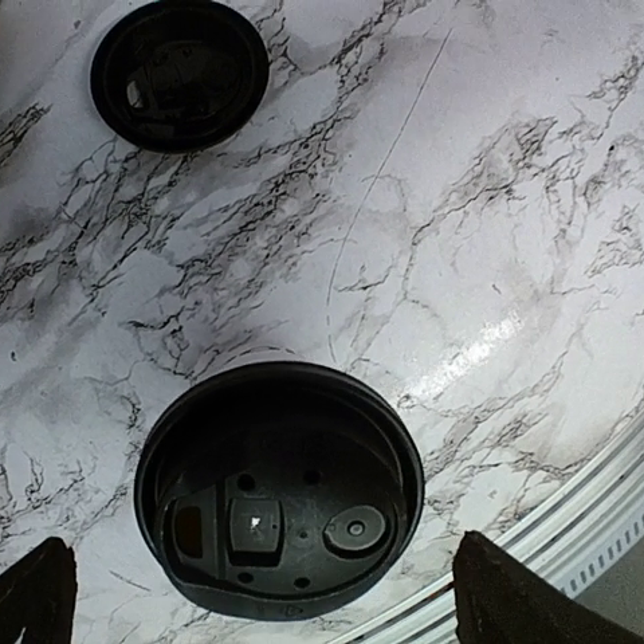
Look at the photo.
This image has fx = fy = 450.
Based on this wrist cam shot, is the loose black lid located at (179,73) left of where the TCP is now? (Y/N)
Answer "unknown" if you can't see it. Y.
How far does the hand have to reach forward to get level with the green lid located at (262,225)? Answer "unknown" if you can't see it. unknown
